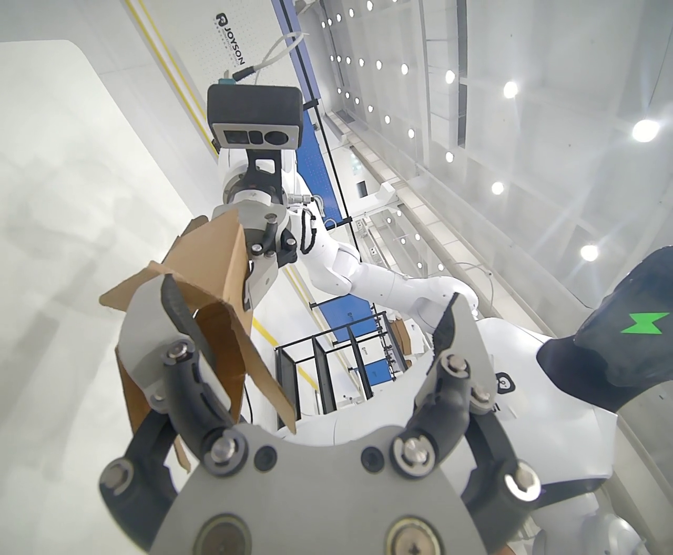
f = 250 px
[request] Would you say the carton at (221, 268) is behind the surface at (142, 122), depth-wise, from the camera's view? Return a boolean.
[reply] False
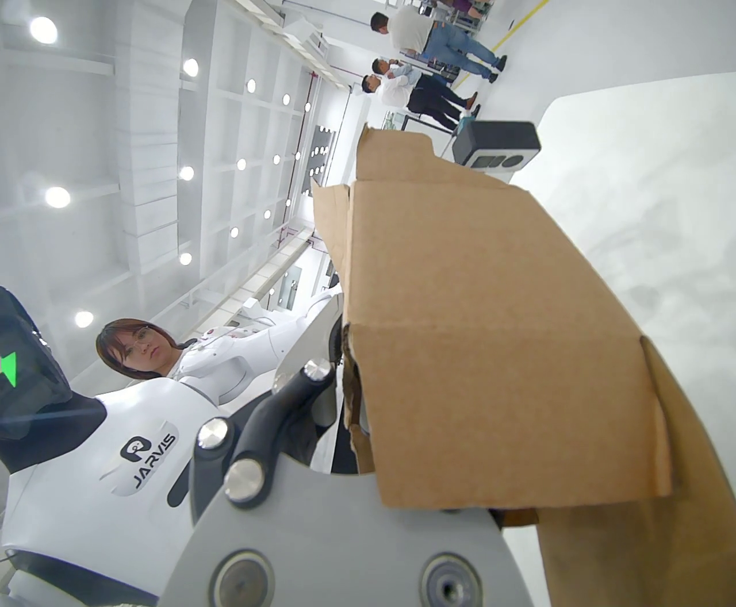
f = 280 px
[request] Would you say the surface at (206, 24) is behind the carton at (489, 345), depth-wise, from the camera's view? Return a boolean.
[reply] True
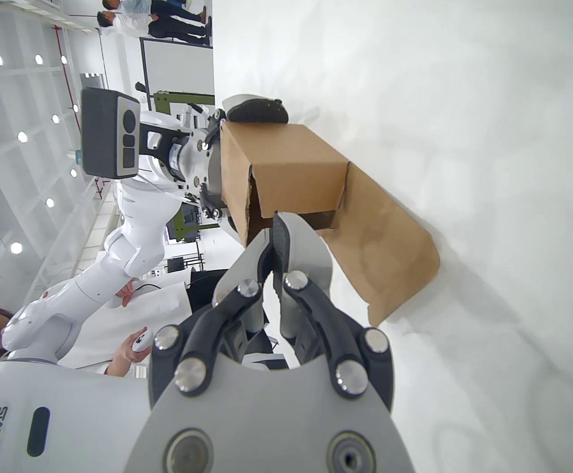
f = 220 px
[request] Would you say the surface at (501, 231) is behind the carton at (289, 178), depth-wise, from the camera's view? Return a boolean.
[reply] False
